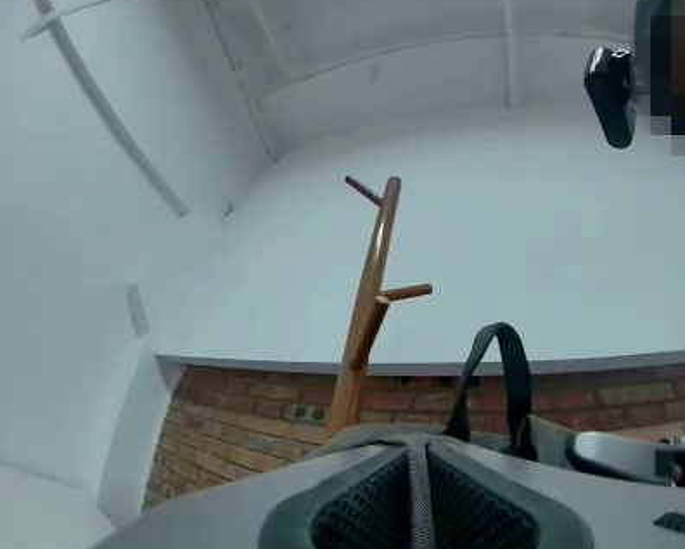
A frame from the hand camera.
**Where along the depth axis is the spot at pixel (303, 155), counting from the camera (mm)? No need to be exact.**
About 1821 mm.

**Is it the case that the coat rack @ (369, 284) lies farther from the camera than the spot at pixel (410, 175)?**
Nope

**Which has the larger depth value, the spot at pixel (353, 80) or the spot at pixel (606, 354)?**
The spot at pixel (353, 80) is the farther one.

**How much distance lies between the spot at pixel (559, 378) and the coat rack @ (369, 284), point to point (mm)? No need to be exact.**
Just about 552 mm.

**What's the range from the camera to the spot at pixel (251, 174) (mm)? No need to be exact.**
Roughly 1860 mm.

